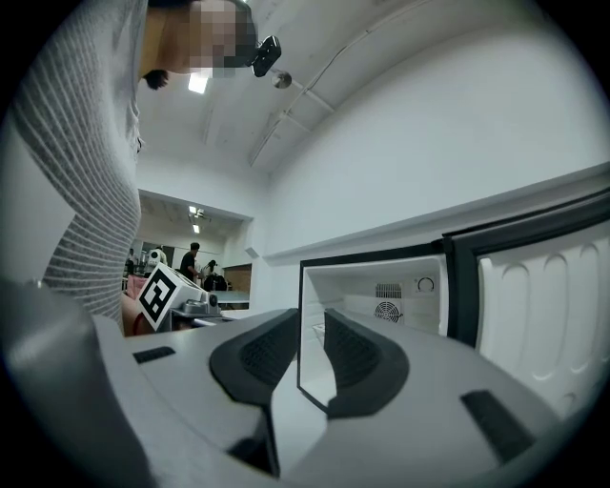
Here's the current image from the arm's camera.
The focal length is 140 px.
(1) camera to the fridge seen at [381, 287] longer than camera to the point at [242, 172]?
A: Yes
B: No
Solution: B
(2) the point at [292, 375] vs the point at [325, 228], which is further away
A: the point at [292, 375]
B: the point at [325, 228]
Solution: B
(3) Which object lies further away from the lens, the point at [326, 237] or the point at [189, 133]?
A: the point at [189, 133]
B: the point at [326, 237]
Solution: A
(4) Estimate the camera's range to the point at [257, 276].
A: 1494 cm
B: 416 cm
C: 220 cm
D: 789 cm
Solution: C
(5) Please tell me the depth of the point at [336, 188] as seen from the camera.
A: 122 cm
B: 59 cm
C: 28 cm
Solution: A
(6) Now find how far the fridge seen at [381, 287] is from the point at [257, 276].
A: 99 cm
B: 208 cm
C: 47 cm
Solution: B
